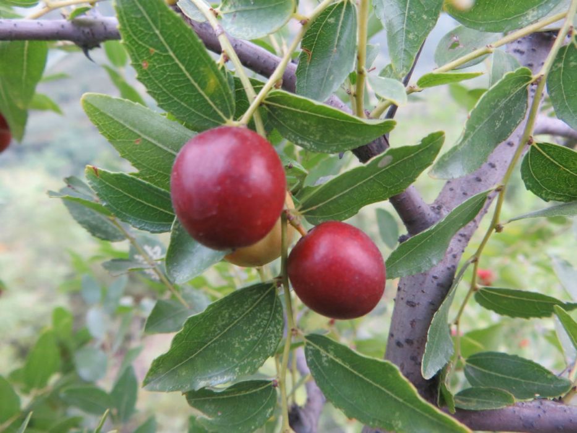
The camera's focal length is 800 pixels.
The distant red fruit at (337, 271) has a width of 20 mm.
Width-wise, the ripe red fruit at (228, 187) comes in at 21 mm.
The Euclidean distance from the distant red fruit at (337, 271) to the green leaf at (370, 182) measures 19 mm.
